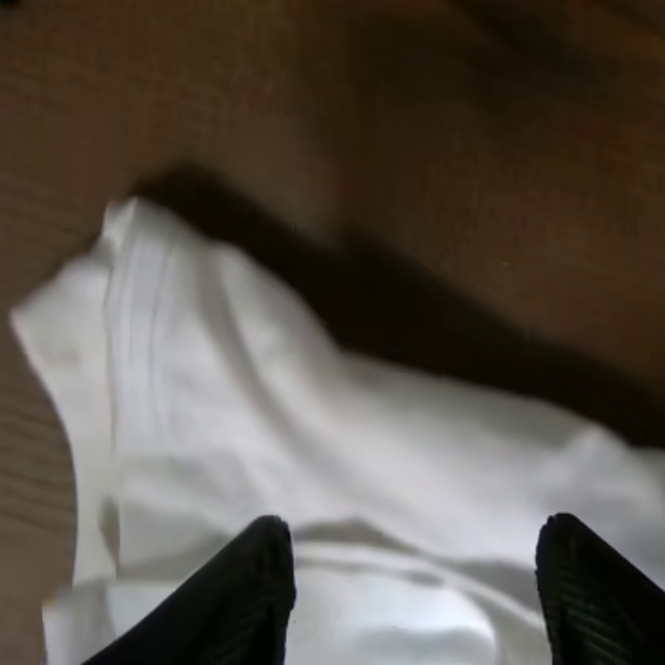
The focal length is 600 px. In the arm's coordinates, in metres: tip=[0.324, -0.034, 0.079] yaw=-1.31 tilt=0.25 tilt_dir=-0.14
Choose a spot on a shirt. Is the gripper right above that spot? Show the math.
Shirt: at (374, 444)
Spot straight below the gripper: (387, 391)
Offset right in the picture ≈ -0.004 m
Offset up in the picture ≈ -0.015 m
Picture right, in the arm's axes = (cos(yaw), sin(yaw)) = (cos(-1.31), sin(-1.31)) = (0.258, -0.966)
Picture up, in the arm's axes = (-sin(yaw), cos(yaw)) = (0.966, 0.258)
Move = offset right × picture right + offset up × picture up = -0.004 × (0.258, -0.966) + (-0.015) × (0.966, 0.258) = (-0.016, 0.000) m
Goal = tip + move = (0.324, -0.034) + (-0.016, 0.000) = (0.308, -0.034) m
Length of the move = √((-0.016)² + 0.000²) = 0.016 m
Lined up (within 0.02 m)? 0.016 < 0.02, so yes
